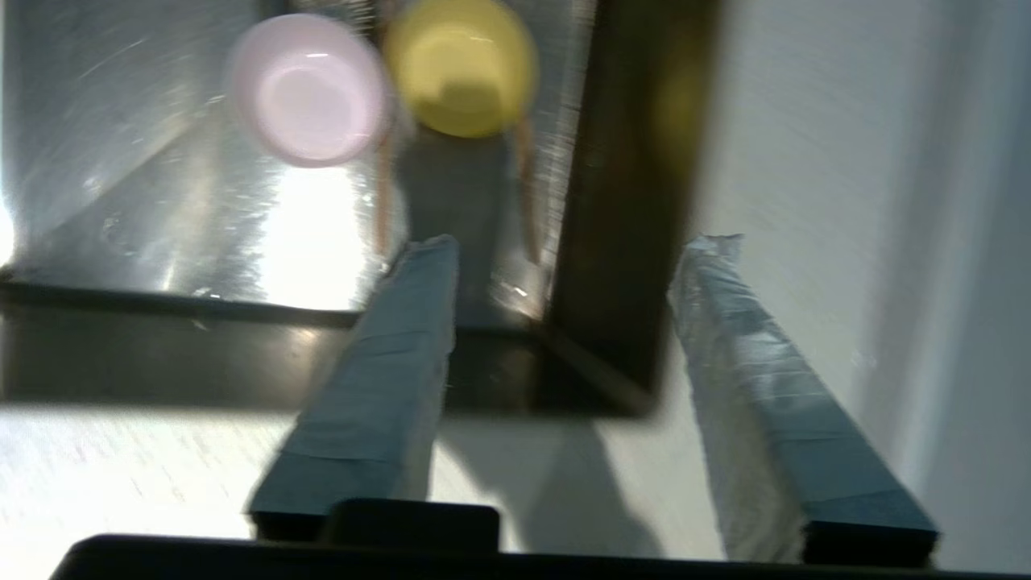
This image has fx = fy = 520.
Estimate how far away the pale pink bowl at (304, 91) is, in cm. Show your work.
True size: about 13.1 cm
Opposite edges: (236, 113), (381, 67)
Apparent size = sqrt((381 - 236)^2 + (113 - 67)^2) = 152 px
Distance from the camera = focal length * true size / apparent size = 520 * 13.1 / 152 = 44.8 cm
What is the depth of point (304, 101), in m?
0.450
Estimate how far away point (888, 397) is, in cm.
36.6
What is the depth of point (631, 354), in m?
0.381
